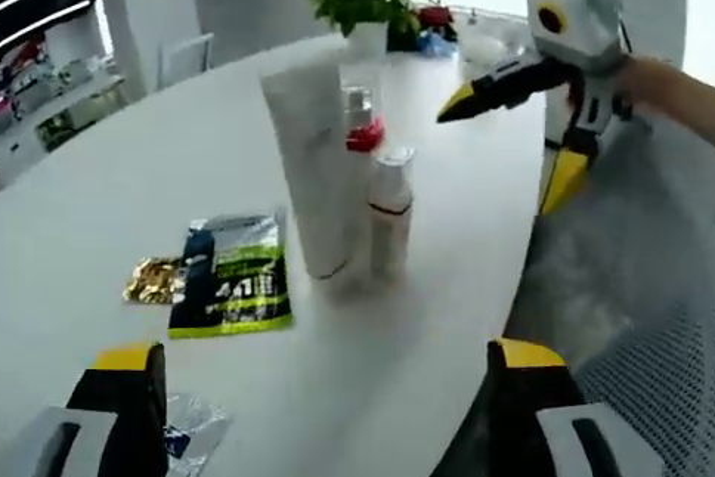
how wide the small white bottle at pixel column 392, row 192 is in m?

0.030 m

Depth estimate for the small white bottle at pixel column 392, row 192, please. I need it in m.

It's roughly 0.209 m from the lens.

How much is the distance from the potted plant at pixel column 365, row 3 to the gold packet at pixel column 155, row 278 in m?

approx 0.931 m

